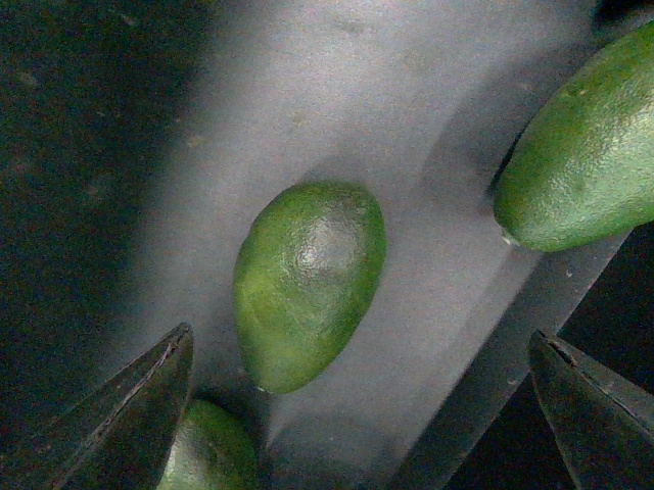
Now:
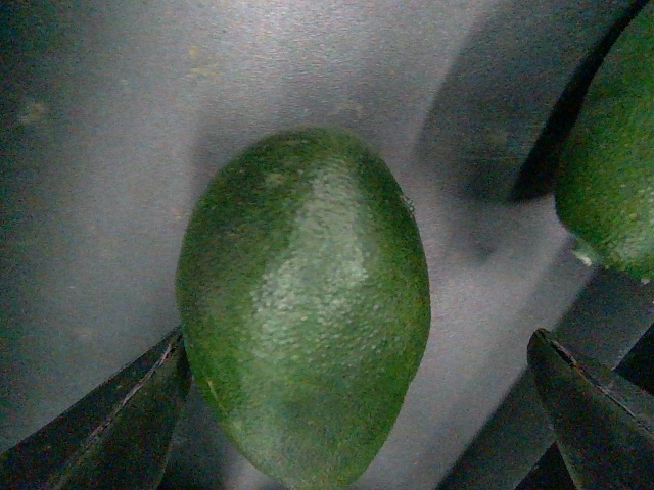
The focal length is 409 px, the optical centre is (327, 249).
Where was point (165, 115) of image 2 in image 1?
[272, 147]
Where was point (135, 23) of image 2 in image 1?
[263, 95]
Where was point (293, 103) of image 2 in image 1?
[348, 145]
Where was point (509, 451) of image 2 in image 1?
[477, 397]
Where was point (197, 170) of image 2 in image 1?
[286, 180]
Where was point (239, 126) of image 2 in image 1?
[315, 156]
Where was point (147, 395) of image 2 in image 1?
on the gripper
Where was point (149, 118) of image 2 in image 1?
[262, 148]
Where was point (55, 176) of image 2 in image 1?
[200, 177]
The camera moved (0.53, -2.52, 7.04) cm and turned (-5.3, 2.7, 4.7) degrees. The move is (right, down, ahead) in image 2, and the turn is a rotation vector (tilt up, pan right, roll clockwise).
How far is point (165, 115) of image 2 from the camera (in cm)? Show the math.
In image 1: (272, 147)
Lens distortion: small
Without the rotation = (272, 147) rotated by (5.3, -2.7, -4.7) degrees = (240, 111)
Parallax in x = 240 − 165 = 75 px
Pixels from centre = 240 − 327 = -87 px
Depth = (focal length × move right − pixels from centre × move ahead) / parallax = (409 × 0.53 − (-87) × 7.04) / 75 = (216.77 − (-612.48)) / 75 = 829.25 / 75 = 11.1 cm
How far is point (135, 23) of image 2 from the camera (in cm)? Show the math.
In image 1: (263, 95)
Lens distortion: small
Without the rotation = (263, 95) rotated by (5.3, -2.7, -4.7) degrees = (225, 55)
Parallax in x = 225 − 135 = 90 px
Pixels from centre = 225 − 327 = -102 px
Depth = (focal length × move right − pixels from centre × move ahead) / parallax = (409 × 0.53 − (-102) × 7.04) / 90 = (216.77 − (-718.08)) / 90 = 934.85 / 90 = 10.4 cm
